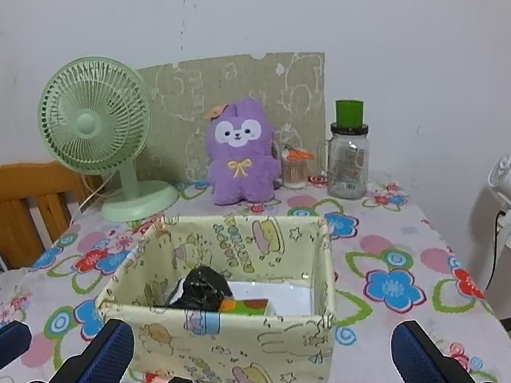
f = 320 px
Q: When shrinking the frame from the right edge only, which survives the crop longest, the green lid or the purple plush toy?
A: the purple plush toy
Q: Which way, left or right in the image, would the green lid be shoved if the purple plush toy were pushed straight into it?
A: right
